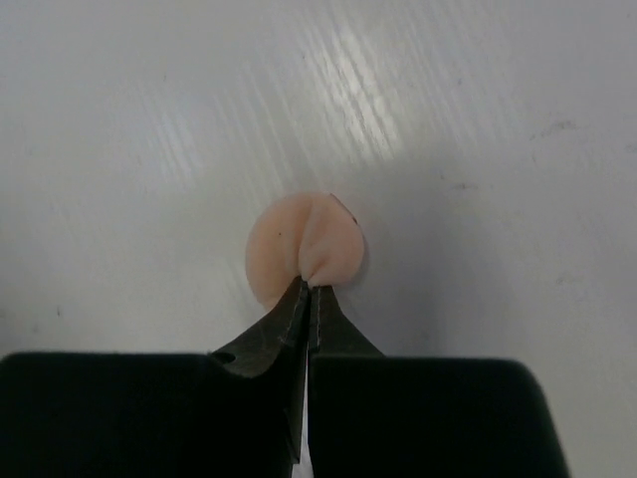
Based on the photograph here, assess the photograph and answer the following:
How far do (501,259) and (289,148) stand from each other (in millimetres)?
89

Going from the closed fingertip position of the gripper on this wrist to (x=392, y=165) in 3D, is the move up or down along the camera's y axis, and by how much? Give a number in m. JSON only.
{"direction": "up", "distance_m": 0.045}

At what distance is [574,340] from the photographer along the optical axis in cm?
14.4

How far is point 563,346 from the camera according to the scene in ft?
0.475

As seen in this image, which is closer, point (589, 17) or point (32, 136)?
point (589, 17)

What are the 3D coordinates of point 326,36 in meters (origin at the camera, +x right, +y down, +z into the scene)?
(0.000, -0.072, 0.140)

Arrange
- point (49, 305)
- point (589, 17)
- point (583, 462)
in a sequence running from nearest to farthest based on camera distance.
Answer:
1. point (589, 17)
2. point (583, 462)
3. point (49, 305)

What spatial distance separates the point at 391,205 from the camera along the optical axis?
14.5 cm

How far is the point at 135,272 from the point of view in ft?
0.535

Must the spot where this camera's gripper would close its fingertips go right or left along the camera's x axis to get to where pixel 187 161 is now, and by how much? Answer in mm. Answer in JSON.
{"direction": "left", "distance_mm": 49}

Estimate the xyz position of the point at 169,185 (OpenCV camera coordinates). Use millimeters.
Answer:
(-63, -20, 156)

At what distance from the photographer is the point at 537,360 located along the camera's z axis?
0.147 m

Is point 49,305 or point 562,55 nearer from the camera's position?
point 562,55

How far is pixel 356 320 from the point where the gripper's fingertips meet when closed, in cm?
2.3

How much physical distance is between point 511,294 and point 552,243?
2.4 centimetres

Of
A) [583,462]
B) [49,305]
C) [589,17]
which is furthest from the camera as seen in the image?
[49,305]

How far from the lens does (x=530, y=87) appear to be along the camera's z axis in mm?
134

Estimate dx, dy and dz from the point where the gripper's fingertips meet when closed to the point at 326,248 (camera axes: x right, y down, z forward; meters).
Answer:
(0.006, -0.015, -0.009)

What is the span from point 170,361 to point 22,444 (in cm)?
1.2

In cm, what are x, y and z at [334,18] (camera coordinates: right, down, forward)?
(0.3, -7.8, 13.9)

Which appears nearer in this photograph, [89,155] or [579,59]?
[579,59]

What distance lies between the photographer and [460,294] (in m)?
0.147

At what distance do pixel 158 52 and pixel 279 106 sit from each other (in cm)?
5.2

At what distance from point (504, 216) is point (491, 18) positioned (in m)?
0.068

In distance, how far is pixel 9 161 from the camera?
0.536 ft

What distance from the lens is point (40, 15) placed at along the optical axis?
0.499 ft
